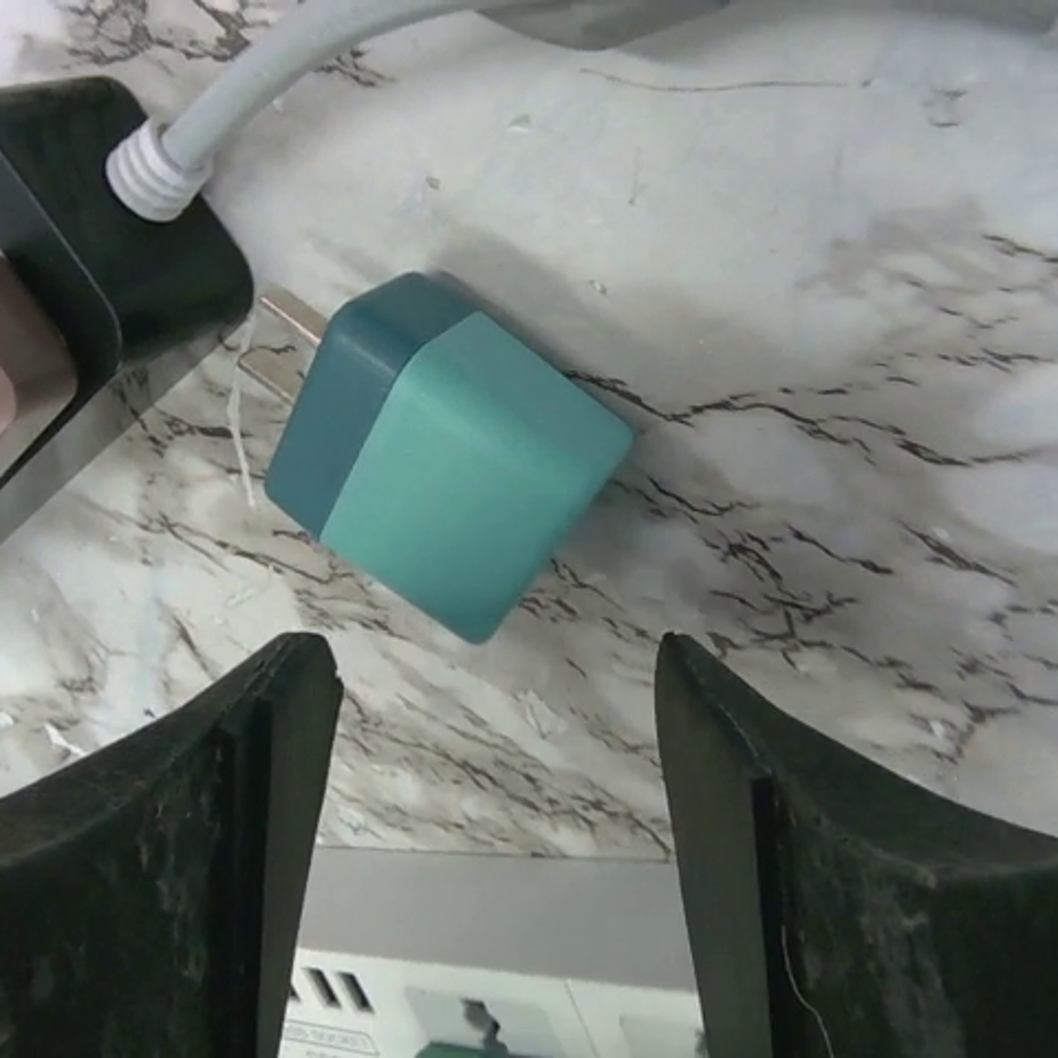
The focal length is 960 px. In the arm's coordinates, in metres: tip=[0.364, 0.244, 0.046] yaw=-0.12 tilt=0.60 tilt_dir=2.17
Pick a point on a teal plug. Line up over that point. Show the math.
Teal plug: at (444, 452)
Spot straight below the gripper: (558, 578)
Gap right in the image ≈ -0.006 m
Gap up in the image ≈ 0.034 m
Image right, in the arm's axes = (cos(yaw), sin(yaw)) = (cos(-0.12), sin(-0.12)) = (0.993, -0.120)
Image up, in the arm's axes = (-sin(yaw), cos(yaw)) = (0.120, 0.993)
Move = gap right · image right + gap up · image up = -0.006 · (0.993, -0.120) + 0.034 · (0.120, 0.993) = (-0.002, 0.034) m
New position = tip + move = (0.364, 0.244) + (-0.002, 0.034) = (0.362, 0.278) m
Length of the move = √((-0.002)² + 0.034²) = 0.034 m
Lined up before moving (within 0.02 m)? 0.034 ≥ 0.02, so no
